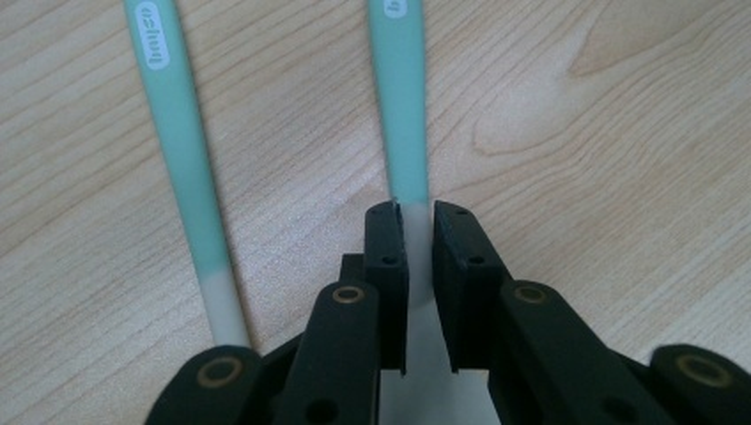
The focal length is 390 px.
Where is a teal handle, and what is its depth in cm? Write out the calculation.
Pixel: (397, 27)
Opposite edges: (379, 102), (424, 100)
Span in pixels = √((424 − 379)² + (102 − 100)²) = 45 px
Actual span ≈ 1.4 cm
Depth = focal length × actual span ÷ span in pixels = 390 × 1.4 ÷ 45 = 12.1 cm
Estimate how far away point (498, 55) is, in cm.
12.5
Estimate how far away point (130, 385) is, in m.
0.104
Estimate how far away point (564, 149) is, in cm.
11.9
